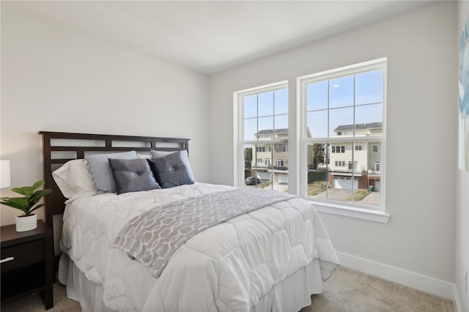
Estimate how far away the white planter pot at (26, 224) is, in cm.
179.8
